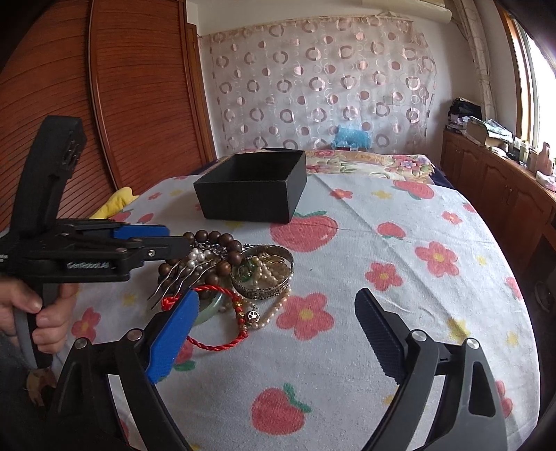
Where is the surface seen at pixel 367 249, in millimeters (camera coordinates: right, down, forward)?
(93, 17, 207)

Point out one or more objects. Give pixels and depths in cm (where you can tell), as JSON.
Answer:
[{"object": "metal bangle", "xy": [264, 274]}, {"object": "red cord bracelet", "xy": [219, 312]}, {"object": "slatted wooden door", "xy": [139, 104], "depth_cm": 76.2}, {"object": "floral quilt", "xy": [365, 160], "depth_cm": 120.0}, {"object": "yellow cloth", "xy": [115, 205], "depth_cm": 54.8}]

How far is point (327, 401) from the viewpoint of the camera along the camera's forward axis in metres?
0.10

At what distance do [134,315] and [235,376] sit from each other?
121 mm

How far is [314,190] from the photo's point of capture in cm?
32.9

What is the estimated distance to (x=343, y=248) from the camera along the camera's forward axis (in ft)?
0.70

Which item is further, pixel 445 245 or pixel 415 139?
pixel 415 139

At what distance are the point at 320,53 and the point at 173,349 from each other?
2225 mm

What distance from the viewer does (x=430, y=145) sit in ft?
5.17

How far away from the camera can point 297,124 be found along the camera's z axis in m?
1.92

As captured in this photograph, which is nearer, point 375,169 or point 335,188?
point 335,188

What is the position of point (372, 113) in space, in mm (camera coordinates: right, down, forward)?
(903, -1141, 1642)

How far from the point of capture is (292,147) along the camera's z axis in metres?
2.08

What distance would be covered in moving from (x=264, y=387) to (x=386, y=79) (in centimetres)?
221.2

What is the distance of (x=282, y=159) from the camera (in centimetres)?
33.2

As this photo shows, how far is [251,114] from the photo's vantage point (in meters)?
1.97

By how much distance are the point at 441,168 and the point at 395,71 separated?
1051 millimetres

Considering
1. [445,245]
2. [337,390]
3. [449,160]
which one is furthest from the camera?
[449,160]
